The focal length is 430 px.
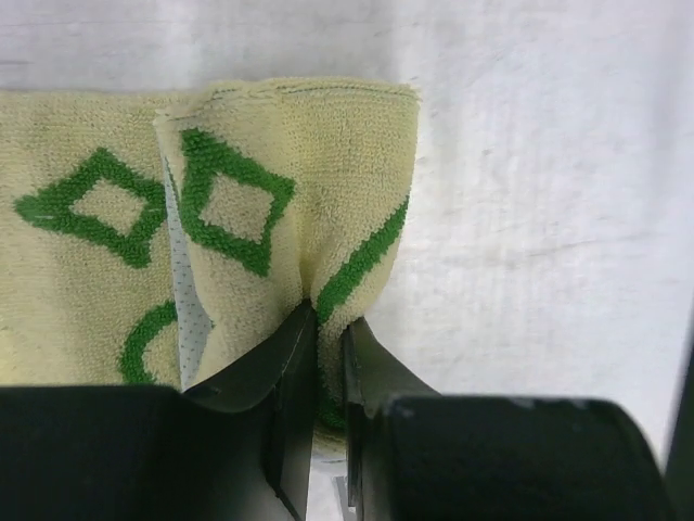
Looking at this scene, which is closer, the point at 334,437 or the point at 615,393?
the point at 334,437

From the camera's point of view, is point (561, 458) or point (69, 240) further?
point (69, 240)

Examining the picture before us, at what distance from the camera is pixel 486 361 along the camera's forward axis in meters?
0.188

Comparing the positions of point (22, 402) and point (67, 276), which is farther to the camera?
point (67, 276)

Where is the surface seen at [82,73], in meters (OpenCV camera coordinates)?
(-0.079, -0.058, 0.126)

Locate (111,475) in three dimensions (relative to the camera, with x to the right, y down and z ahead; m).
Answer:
(-0.016, 0.015, 0.030)

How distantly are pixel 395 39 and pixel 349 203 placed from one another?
0.219 ft

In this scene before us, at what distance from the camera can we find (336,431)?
0.127m

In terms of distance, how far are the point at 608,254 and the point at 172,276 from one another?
0.181 metres

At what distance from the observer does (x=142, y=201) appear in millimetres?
131

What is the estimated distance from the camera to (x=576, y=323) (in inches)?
7.66

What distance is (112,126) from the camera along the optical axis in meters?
0.125

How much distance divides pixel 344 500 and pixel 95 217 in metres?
0.152

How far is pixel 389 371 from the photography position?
0.283 ft

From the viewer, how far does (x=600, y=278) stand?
19.1 centimetres

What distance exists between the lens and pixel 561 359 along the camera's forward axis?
0.648 ft

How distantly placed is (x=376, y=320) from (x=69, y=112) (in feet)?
0.406
